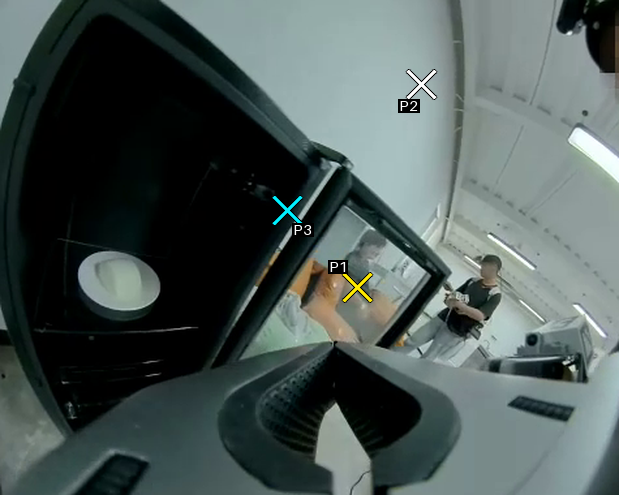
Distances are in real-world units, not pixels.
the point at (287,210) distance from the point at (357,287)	22.0 cm
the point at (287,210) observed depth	31.1 cm
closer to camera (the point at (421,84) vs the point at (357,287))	The point at (357,287)
